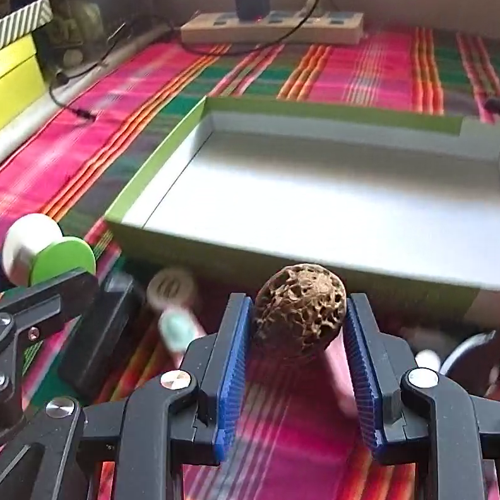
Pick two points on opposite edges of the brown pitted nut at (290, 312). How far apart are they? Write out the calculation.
Real size ≈ 2.7 cm
Edges: (255, 312), (345, 312)
Apparent size = 345 - 255 = 90 px
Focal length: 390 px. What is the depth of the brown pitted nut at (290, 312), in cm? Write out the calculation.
Distance = focal length × real size / apparent size = 390 × 2.7 / 90 = 11.7 cm
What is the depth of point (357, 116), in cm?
28.0
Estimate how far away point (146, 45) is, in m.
0.55
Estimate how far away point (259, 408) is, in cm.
16.1
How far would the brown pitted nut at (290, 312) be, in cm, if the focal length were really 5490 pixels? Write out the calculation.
Distance = focal length × real size / apparent size = 5490 × 2.7 / 90 = 164.7 cm
